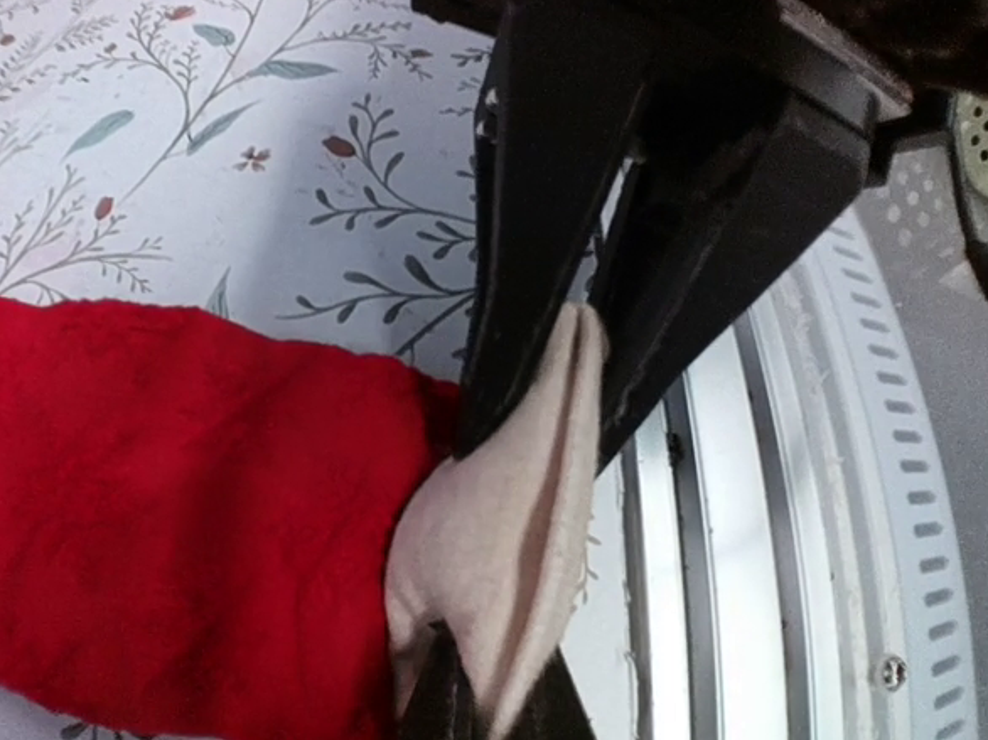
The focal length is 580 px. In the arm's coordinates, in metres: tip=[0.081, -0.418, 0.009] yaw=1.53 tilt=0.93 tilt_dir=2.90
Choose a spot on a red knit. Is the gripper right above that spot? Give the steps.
Red knit: at (186, 482)
Spot straight below the gripper: (495, 655)
Gap right in the picture ≈ -0.057 m
Gap up in the picture ≈ 0.027 m
Picture right, in the arm's axes = (cos(yaw), sin(yaw)) = (cos(1.53), sin(1.53)) = (0.041, 0.999)
Picture up, in the arm's axes = (-sin(yaw), cos(yaw)) = (-0.999, 0.041)
Move = gap right · picture right + gap up · picture up = -0.057 · (0.041, 0.999) + 0.027 · (-0.999, 0.041) = (-0.029, -0.056) m
Target = tip + move = (0.081, -0.418) + (-0.029, -0.056) = (0.052, -0.474) m
Distance to move = √((-0.029)² + (-0.056)²) = 0.063 m
Lined up (within 0.02 m)? 0.063 ≥ 0.02, so no
